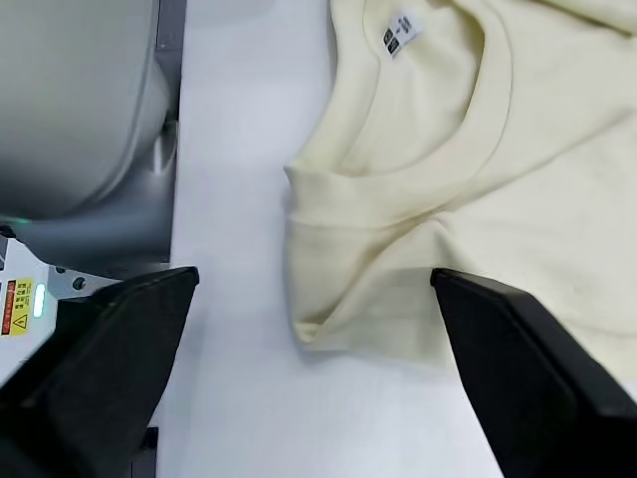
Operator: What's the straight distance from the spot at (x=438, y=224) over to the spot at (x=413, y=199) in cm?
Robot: 1.4
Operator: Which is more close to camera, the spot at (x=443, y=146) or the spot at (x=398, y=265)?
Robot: spot at (x=398, y=265)
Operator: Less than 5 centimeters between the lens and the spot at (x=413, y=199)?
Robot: No.
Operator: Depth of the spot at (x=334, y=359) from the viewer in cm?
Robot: 10.2
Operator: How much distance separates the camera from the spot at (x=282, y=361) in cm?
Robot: 10.3
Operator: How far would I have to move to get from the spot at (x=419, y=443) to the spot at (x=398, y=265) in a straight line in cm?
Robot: 5.8
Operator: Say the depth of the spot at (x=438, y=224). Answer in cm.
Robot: 10.0
